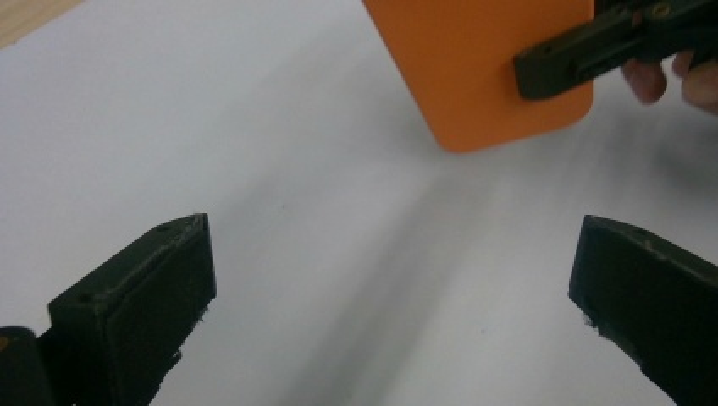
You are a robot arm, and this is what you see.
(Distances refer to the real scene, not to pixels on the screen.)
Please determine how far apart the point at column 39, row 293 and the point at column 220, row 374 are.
4.1in.
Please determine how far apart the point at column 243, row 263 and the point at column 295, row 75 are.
5.4in.
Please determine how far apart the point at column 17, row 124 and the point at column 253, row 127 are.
5.7in.
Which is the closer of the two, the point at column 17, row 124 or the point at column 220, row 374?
The point at column 220, row 374.
